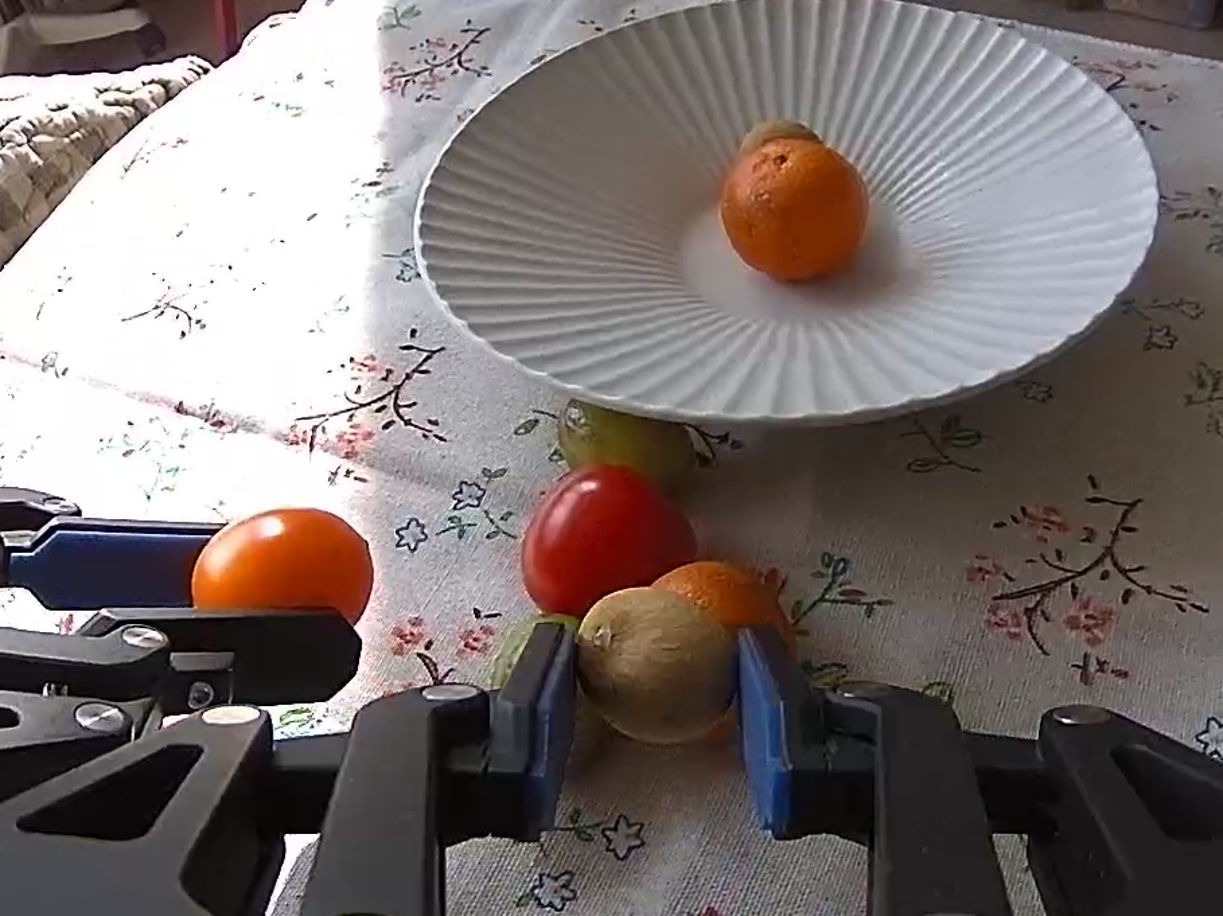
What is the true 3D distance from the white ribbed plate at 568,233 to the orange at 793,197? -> Roughly 7.0 cm
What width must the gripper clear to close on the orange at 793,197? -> Roughly 4.2 cm
